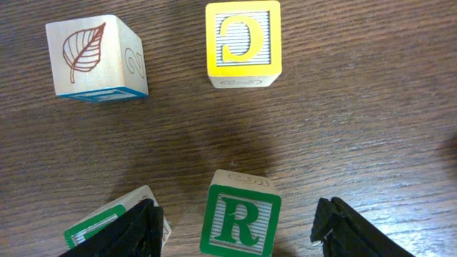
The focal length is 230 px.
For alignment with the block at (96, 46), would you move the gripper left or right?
left
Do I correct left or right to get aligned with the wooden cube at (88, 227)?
left
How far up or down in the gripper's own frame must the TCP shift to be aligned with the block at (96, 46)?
0.062 m up
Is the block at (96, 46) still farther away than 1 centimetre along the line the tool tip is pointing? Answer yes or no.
Yes
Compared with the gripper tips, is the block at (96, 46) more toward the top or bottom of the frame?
Top
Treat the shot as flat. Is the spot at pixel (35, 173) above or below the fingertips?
Above
